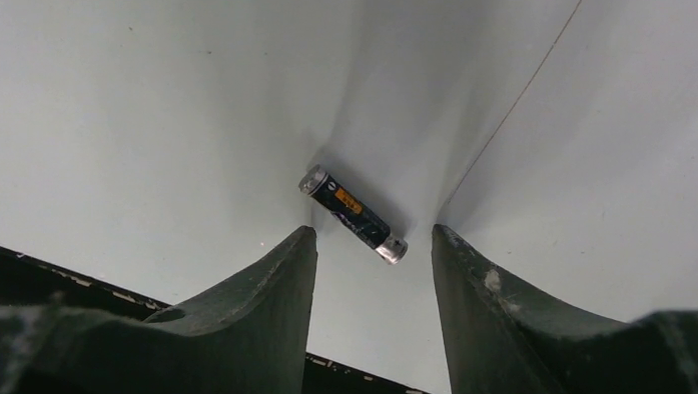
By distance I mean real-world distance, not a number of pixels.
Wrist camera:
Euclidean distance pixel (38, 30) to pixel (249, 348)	12cm
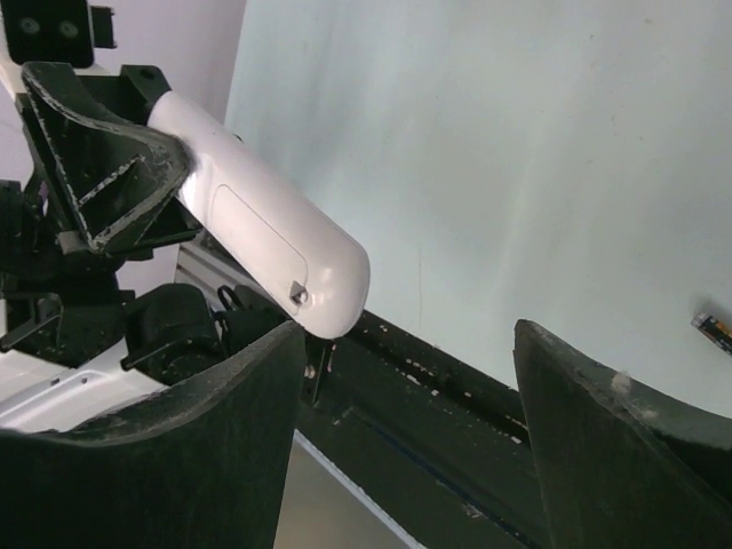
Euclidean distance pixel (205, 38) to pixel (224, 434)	76cm
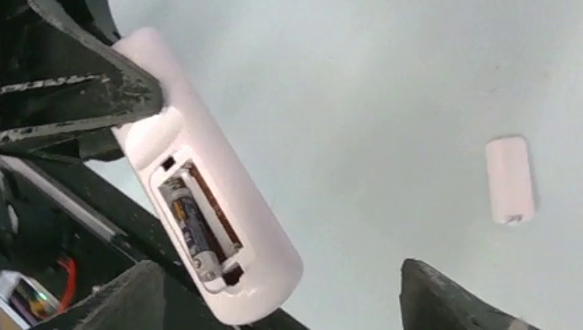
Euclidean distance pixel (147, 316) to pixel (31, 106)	17cm
